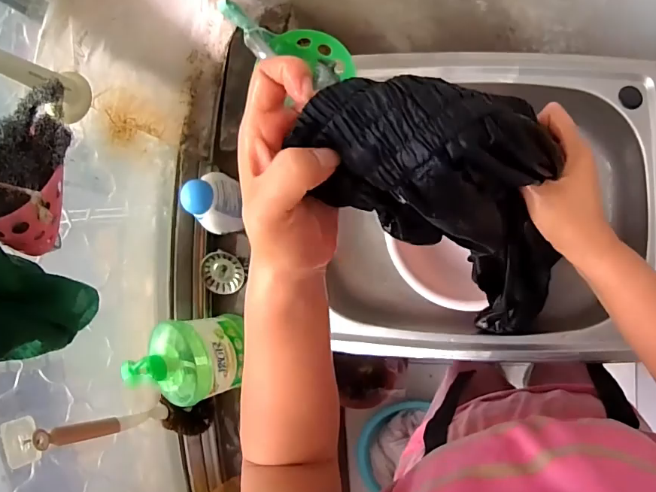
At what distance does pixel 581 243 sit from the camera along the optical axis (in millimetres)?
298

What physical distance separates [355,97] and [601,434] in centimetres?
28.7

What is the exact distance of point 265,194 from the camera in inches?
8.90

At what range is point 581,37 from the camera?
76.7cm

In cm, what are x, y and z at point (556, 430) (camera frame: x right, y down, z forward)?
(15.8, 14.0, 29.1)

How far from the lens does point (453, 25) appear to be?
32.07 inches

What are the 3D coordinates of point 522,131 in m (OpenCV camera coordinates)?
(0.102, -0.061, 0.226)

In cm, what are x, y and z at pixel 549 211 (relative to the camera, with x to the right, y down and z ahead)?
(15.5, -2.4, 30.1)

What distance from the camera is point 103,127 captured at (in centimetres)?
57.5

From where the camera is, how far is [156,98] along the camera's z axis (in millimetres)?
658

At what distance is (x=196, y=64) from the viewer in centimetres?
70.4

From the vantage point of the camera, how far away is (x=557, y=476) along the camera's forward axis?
0.252 metres

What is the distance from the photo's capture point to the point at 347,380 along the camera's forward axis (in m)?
1.290
